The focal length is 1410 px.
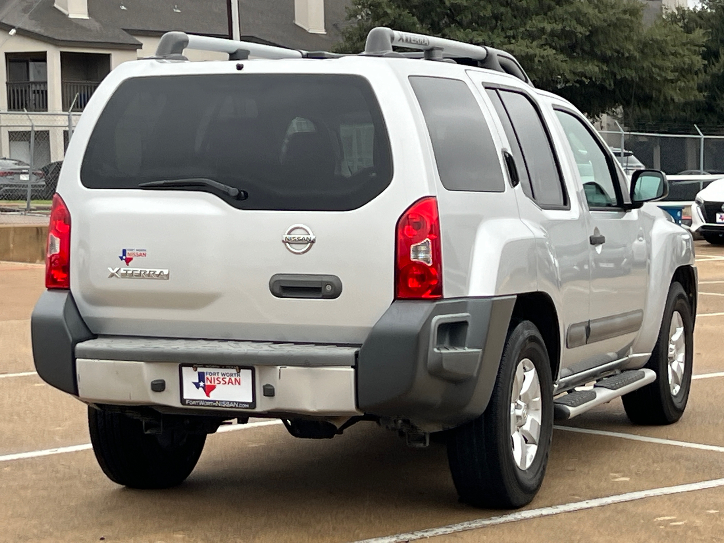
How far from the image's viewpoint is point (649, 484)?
21.0ft

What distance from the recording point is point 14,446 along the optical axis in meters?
7.42

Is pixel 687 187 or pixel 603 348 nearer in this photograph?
pixel 603 348

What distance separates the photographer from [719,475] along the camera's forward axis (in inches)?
259

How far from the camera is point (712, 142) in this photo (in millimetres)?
33344

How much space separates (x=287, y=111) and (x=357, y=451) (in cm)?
234

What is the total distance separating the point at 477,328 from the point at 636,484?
1.48 metres

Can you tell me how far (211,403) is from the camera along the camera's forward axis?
5.45 m

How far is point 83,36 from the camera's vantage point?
54.4 meters

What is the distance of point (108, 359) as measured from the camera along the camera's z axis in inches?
217

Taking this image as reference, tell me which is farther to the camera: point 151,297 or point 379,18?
point 379,18

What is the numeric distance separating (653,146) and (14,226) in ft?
54.1

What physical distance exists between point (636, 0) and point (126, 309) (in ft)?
164

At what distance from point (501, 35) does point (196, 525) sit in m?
44.8

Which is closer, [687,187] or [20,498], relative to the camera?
[20,498]

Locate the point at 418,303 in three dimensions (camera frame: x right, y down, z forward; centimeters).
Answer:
(21, 12, 528)

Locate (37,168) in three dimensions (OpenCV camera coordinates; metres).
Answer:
(-7.06, -2.24, 30.59)

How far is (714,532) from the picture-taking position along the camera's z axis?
18.1ft

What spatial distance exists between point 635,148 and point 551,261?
89.0 ft

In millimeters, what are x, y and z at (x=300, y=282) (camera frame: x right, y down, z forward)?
(-234, 41, 5371)

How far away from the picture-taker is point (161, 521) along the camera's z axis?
5.79 meters

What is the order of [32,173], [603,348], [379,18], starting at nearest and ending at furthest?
[603,348] → [32,173] → [379,18]

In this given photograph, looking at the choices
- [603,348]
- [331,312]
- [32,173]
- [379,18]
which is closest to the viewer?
[331,312]
